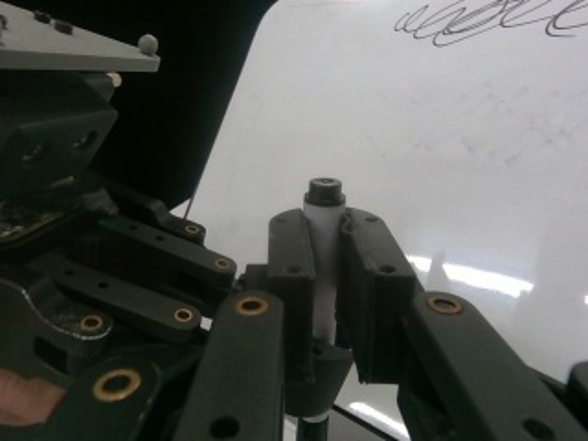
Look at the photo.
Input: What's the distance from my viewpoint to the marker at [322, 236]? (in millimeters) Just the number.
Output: 123
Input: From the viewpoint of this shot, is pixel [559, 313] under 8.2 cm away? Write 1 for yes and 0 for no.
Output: 0
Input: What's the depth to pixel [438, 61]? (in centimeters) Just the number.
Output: 24.4
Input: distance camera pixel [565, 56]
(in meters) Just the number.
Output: 0.201
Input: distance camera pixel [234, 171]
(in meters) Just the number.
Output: 0.325
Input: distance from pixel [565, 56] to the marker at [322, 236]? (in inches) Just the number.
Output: 6.8
